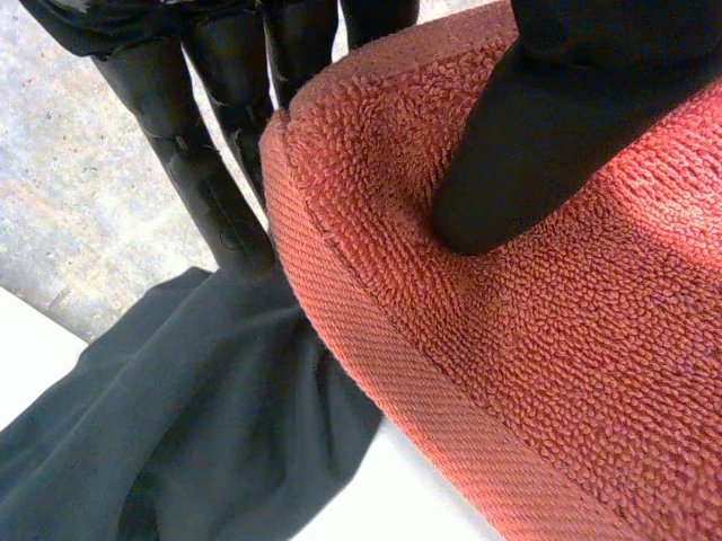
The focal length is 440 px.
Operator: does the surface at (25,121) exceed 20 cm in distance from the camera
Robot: Yes.
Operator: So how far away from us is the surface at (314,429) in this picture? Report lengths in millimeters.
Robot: Close to 191 mm.
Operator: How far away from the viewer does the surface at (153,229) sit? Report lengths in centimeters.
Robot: Roughly 51.9 cm from the viewpoint.
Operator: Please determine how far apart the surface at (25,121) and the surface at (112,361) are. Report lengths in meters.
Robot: 0.377 m
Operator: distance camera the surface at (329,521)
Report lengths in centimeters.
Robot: 17.7 cm from the camera.
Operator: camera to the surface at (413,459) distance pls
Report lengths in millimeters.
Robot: Its depth is about 176 mm.
